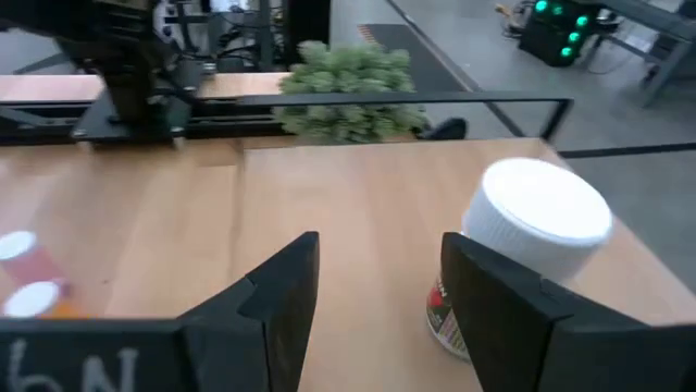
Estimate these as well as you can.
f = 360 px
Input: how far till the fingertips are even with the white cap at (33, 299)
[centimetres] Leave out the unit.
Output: 8.4
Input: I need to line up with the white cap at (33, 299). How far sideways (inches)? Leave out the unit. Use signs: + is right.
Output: -8.0
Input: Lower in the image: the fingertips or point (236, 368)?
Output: point (236, 368)
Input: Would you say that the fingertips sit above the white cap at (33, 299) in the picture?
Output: yes
